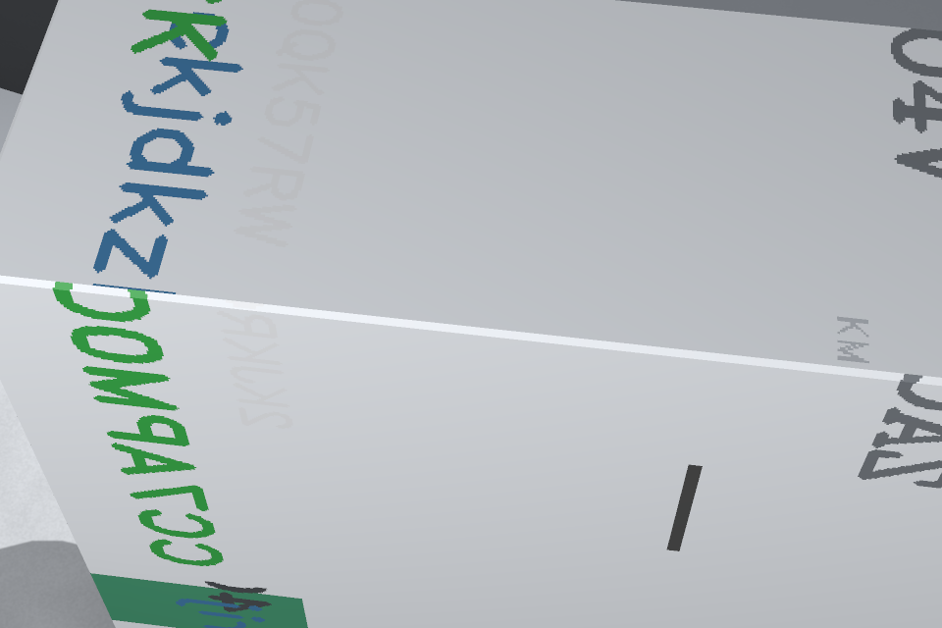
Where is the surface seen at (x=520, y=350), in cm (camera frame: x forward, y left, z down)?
(21.7, -0.7, 0.5)

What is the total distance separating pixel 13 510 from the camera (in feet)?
1.225

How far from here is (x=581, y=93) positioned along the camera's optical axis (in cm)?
23.9

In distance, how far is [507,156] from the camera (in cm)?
23.2

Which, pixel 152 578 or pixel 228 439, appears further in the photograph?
pixel 152 578

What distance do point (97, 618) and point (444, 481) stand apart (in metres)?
0.140

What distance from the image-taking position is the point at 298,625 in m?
0.311

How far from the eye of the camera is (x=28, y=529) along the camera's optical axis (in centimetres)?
37.1

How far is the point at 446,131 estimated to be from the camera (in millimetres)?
235

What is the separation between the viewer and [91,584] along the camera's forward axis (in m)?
0.363

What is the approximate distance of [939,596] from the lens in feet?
0.867

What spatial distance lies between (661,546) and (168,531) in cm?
8.9

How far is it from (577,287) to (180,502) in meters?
0.091

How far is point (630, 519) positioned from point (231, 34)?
101mm

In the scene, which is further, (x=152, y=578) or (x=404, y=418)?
(x=152, y=578)

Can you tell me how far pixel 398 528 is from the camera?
0.269 m

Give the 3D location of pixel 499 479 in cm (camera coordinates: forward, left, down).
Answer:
(24.9, -0.5, 2.6)

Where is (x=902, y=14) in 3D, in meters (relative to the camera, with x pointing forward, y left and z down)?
(0.468, -0.129, -0.090)

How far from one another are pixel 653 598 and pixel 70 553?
0.154 m

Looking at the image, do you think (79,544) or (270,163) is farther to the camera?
(79,544)
